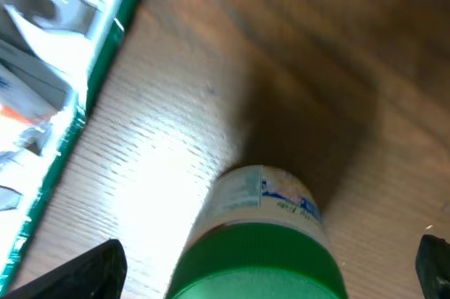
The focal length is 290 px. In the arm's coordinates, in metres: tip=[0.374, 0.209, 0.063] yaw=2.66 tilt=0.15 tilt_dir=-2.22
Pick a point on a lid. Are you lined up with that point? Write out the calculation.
Lid: pixel (255, 272)
Spot straight below the gripper: (265, 263)
Error right in the picture ≈ -0.002 m
Error up in the picture ≈ 0.007 m (as if seen from straight overhead; perspective puts the point's pixel below the landing spot)
Picture right, in the arm's axes = (cos(yaw), sin(yaw)) = (cos(2.66), sin(2.66)) = (-0.886, 0.463)
Picture up, in the arm's axes = (-sin(yaw), cos(yaw)) = (-0.463, -0.886)
Move = error right × picture right + error up × picture up = -0.002 × (-0.886, 0.463) + 0.007 × (-0.463, -0.886) = (-0.001, -0.007) m
New position = tip + move = (0.374, 0.209) + (-0.001, -0.007) = (0.373, 0.202) m
Distance to move = √((-0.001)² + (-0.007)²) = 0.007 m
Lined up (within 0.02 m)? 0.007 < 0.02, so yes
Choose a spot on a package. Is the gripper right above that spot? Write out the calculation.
Package: pixel (54, 38)
Spot straight below the gripper: (265, 263)
Error right in the picture ≈ -0.092 m
Error up in the picture ≈ 0.077 m
Picture right, in the arm's axes = (cos(yaw), sin(yaw)) = (cos(2.66), sin(2.66)) = (-0.886, 0.463)
Picture up, in the arm's axes = (-sin(yaw), cos(yaw)) = (-0.463, -0.886)
Move = error right × picture right + error up × picture up = -0.092 × (-0.886, 0.463) + 0.077 × (-0.463, -0.886) = (0.046, -0.111) m
New position = tip + move = (0.374, 0.209) + (0.046, -0.111) = (0.420, 0.098) m
Distance to move = √(0.046² + (-0.111)²) = 0.120 m
Lined up (within 0.02 m)? 0.120 ≥ 0.02, so no
